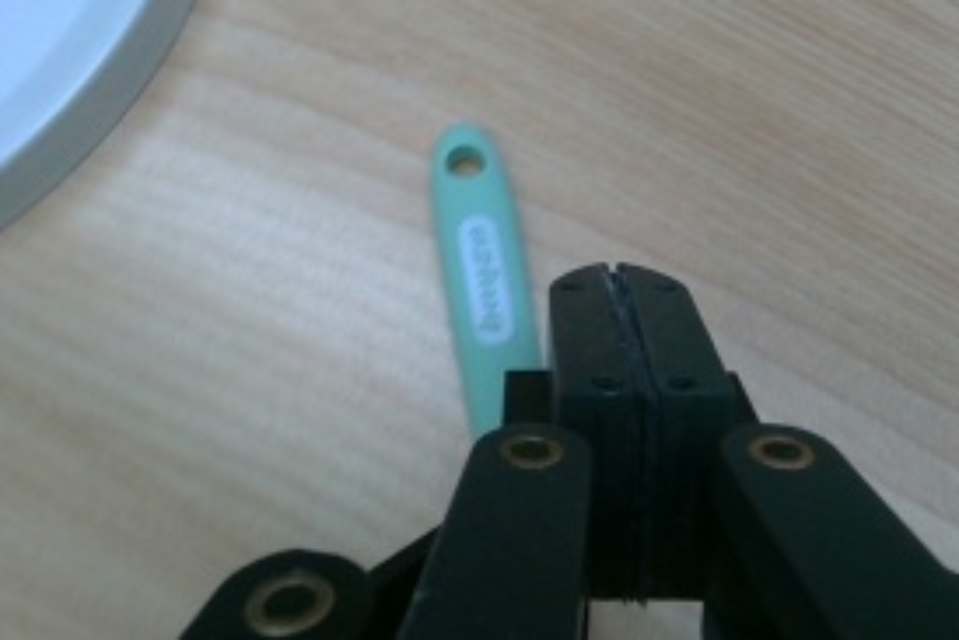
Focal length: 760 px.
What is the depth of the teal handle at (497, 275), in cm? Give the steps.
Physical size ≈ 1.5 cm
Opposite edges: (444, 285), (527, 271)
Size in pixels = √((527 - 444)² + (285 - 271)²) = 84 px
Depth = focal length × physical size / size in pixels = 760 × 1.5 / 84 = 13.6 cm
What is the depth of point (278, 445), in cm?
13.2
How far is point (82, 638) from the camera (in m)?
0.121
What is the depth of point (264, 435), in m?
0.132
